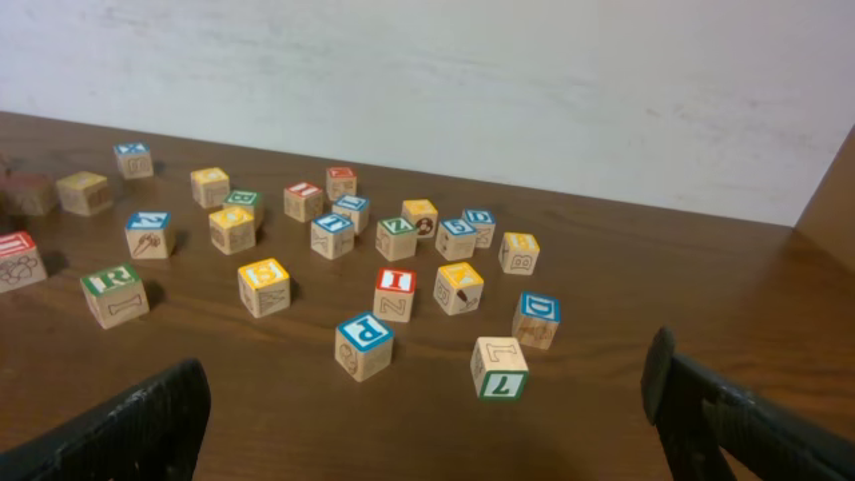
Input: A list of the two items meant to run from right to left was accidentally written left to right. Which item heads that mistaken list, the block at (364, 334) or the wooden cube at (114, 291)? Return JSON.
Output: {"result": "the wooden cube"}
Input: To shrink the gap between the wooden cube at (114, 291) and the block at (364, 334), which way in the picture should the wooden cube at (114, 291) be slid, left or right? Return JSON.
Output: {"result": "right"}
